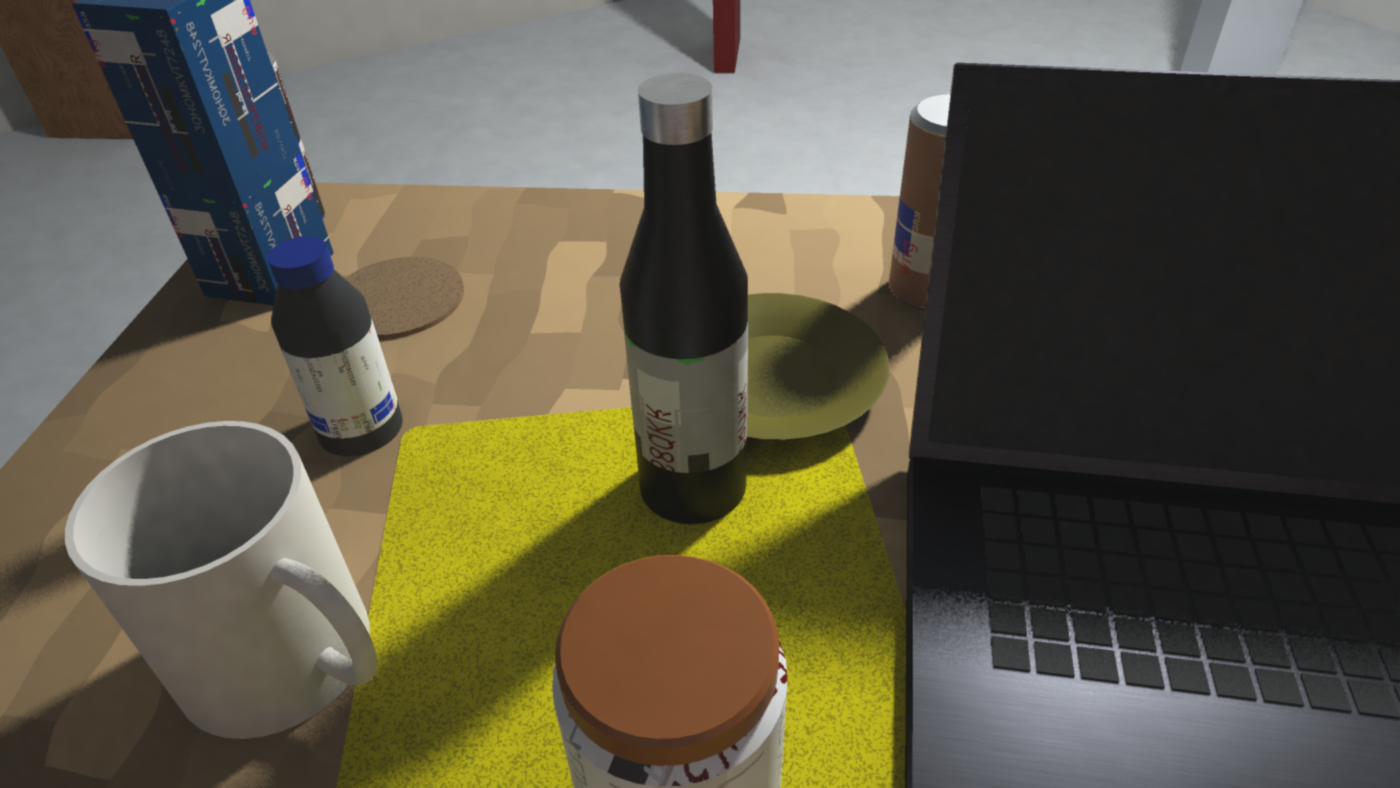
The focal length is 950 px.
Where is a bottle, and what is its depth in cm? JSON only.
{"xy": [685, 315], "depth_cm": 42.1}
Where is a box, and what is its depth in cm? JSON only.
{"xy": [208, 133], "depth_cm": 58.7}
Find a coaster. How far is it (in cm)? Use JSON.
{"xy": [408, 294], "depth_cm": 67.4}
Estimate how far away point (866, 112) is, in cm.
224.4
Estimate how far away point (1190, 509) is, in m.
0.49
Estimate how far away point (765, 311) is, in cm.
63.4
